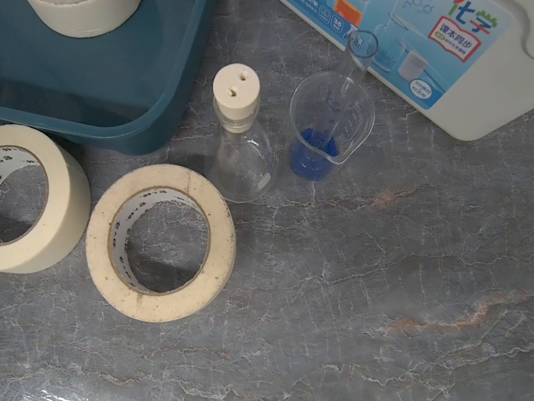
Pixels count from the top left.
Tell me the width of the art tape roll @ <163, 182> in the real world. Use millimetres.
118 millimetres
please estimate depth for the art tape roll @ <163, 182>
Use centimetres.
25.9 centimetres
